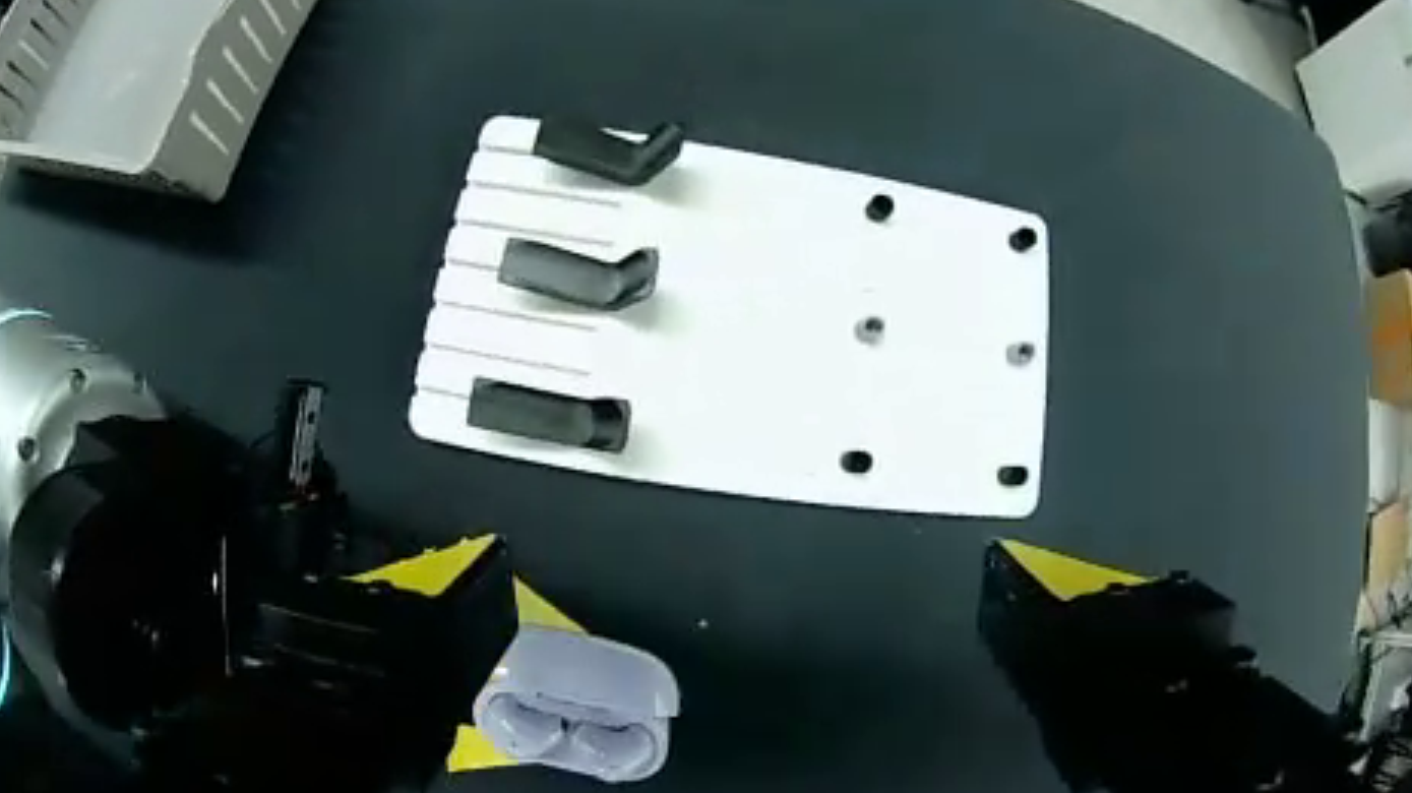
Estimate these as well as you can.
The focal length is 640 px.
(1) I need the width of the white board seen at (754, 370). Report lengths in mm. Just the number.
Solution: 158
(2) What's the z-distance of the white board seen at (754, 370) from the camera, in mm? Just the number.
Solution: 284
